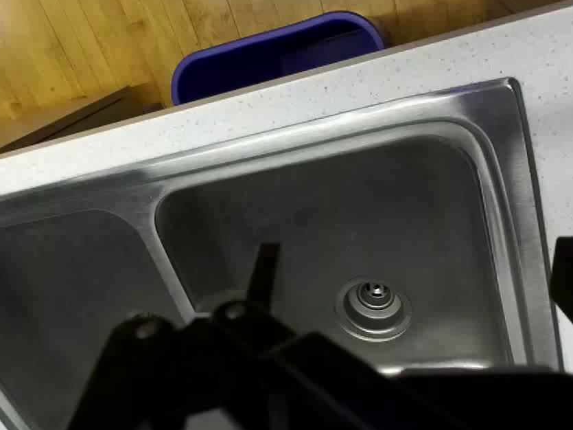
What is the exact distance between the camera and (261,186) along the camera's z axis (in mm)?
668

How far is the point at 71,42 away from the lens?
4.816 ft

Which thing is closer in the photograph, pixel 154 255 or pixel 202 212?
pixel 154 255

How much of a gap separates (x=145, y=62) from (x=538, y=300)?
4.127ft

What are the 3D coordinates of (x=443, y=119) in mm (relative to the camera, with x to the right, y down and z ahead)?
(141, -85, 438)

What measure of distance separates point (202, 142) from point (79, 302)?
44.6 cm

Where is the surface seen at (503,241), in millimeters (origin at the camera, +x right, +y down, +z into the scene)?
(214, 26, 480)

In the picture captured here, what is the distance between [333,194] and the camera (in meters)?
0.647

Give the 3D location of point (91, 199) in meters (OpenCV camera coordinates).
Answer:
(-0.222, -0.018, 0.590)

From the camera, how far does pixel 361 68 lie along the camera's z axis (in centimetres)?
43.7

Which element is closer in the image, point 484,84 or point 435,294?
point 484,84

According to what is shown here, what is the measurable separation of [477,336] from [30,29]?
145.7 centimetres

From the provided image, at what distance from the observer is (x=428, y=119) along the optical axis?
0.440 meters

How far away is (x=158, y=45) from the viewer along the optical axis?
140.4cm

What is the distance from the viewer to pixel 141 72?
1457 mm

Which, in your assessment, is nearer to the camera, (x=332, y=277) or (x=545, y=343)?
(x=545, y=343)

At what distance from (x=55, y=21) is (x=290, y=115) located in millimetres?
1256

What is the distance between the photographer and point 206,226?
687 mm

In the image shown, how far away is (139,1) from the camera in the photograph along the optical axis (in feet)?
4.451

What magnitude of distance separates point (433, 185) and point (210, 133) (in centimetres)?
27.8

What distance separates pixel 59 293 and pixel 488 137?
68.1cm

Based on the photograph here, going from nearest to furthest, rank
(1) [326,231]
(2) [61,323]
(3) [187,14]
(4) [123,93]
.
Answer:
1. (1) [326,231]
2. (2) [61,323]
3. (3) [187,14]
4. (4) [123,93]

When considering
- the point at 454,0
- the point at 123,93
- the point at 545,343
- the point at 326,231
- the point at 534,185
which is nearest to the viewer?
the point at 534,185
